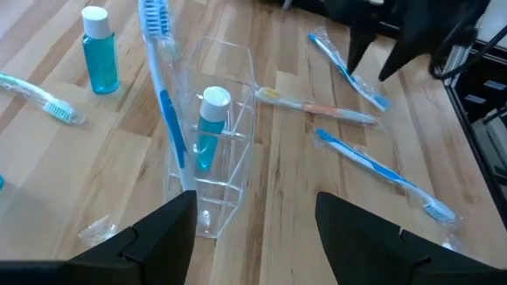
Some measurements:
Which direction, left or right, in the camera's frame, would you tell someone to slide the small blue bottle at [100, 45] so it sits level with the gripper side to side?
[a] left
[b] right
b
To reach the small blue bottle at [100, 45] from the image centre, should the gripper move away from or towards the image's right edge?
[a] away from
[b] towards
a
